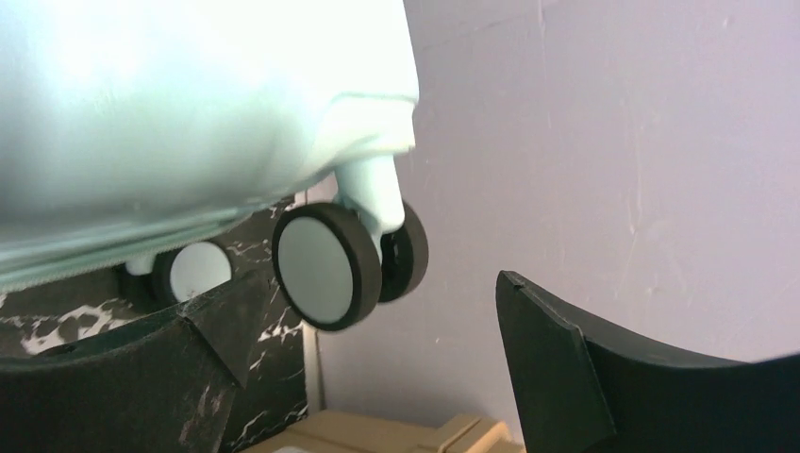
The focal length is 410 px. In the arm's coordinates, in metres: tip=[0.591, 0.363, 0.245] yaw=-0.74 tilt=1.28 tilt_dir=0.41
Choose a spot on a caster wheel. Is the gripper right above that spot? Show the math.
Caster wheel: pixel (192, 268)
Spot straight below the gripper: (348, 281)
Gap right in the image ≈ 0.026 m, ignoring height (the point only appears left of the landing spot because of the viewpoint)
Gap up in the image ≈ 0.017 m
Image right, in the arm's axes = (cos(yaw), sin(yaw)) = (cos(-0.74), sin(-0.74)) = (0.738, -0.674)
Image up, in the arm's axes = (-sin(yaw), cos(yaw)) = (0.674, 0.738)
Move = gap right × image right + gap up × image up = 0.026 × (0.738, -0.674) + 0.017 × (0.674, 0.738) = (0.031, -0.005) m
Target = tip + move = (0.591, 0.363) + (0.031, -0.005) = (0.622, 0.358) m
Distance to move = √(0.031² + (-0.005)²) = 0.031 m
Lined up (within 0.02 m)? 0.031 ≥ 0.02, so no
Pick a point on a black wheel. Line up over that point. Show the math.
Black wheel: pixel (404, 244)
Spot straight below the gripper: (348, 281)
Gap right in the image ≈ 0.023 m
Gap up in the image ≈ 0.016 m
Image right, in the arm's axes = (cos(yaw), sin(yaw)) = (cos(-0.74), sin(-0.74)) = (0.738, -0.674)
Image up, in the arm's axes = (-sin(yaw), cos(yaw)) = (0.674, 0.738)
Move = gap right × image right + gap up × image up = 0.023 × (0.738, -0.674) + 0.016 × (0.674, 0.738) = (0.028, -0.004) m
Target = tip + move = (0.591, 0.363) + (0.028, -0.004) = (0.619, 0.359) m
Distance to move = √(0.028² + (-0.004)²) = 0.028 m
Lined up already (within 0.02 m)? 0.028 ≥ 0.02, so no
